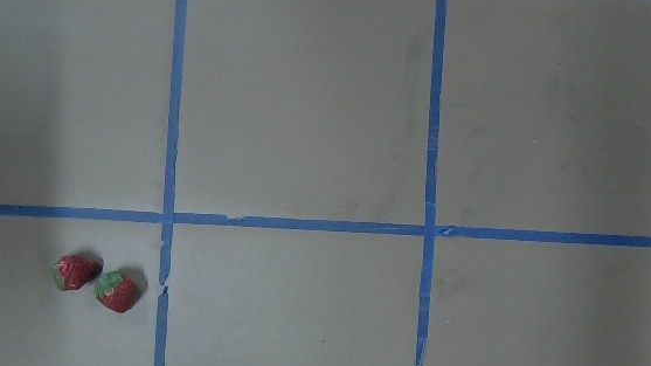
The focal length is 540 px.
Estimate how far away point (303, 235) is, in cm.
50.6
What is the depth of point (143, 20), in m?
0.505
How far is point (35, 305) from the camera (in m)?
0.499
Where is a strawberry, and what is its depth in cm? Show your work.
Position in the image: (74, 273)
Endpoints: (76, 256), (76, 289)
Span in the image = 289 - 256 = 33 px
Physical span: about 2.9 cm
Distance from the camera = focal length * physical span / span in the image = 540 * 2.9 / 33 = 47.5 cm
